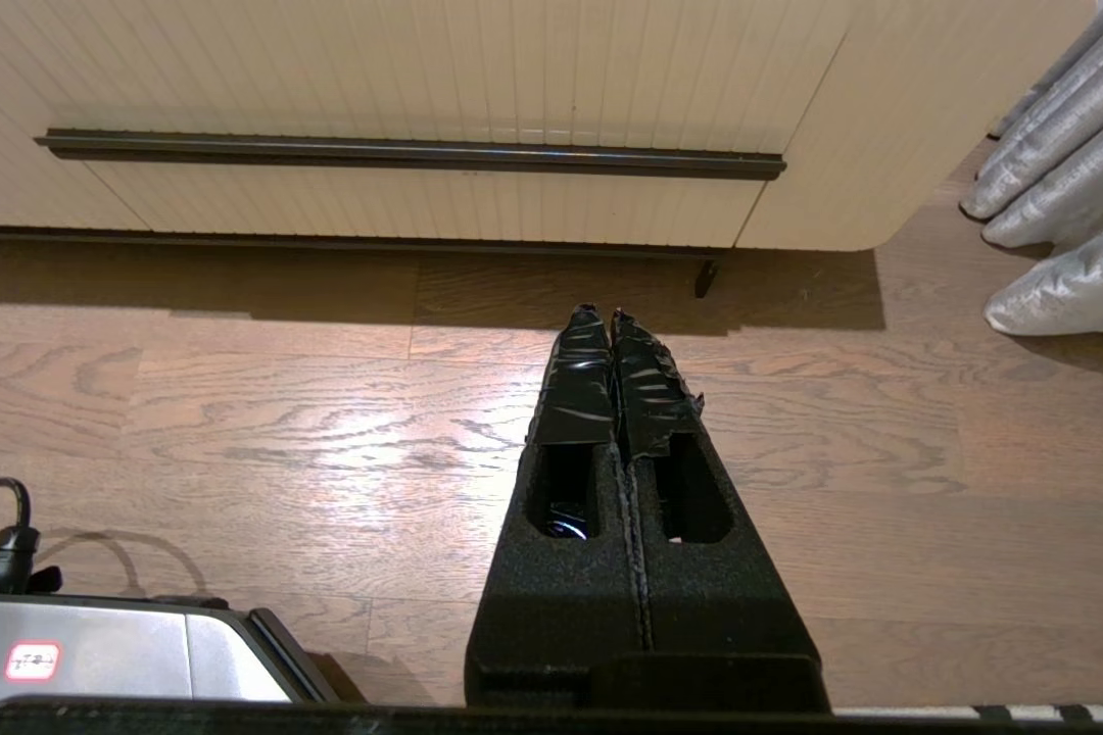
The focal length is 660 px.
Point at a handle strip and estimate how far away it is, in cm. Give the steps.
Pixel: (411, 154)
Opposite edges: (37, 143), (785, 165)
Size in the image = sqrt((785 - 37)**2 + (165 - 143)**2) = 748 px
Real size ~ 60.0 cm
Depth = focal length * real size / size in the image = 660 * 60.0 / 748 = 52.9 cm
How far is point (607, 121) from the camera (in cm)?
50.2
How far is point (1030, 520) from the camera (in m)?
0.694
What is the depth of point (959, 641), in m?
0.653
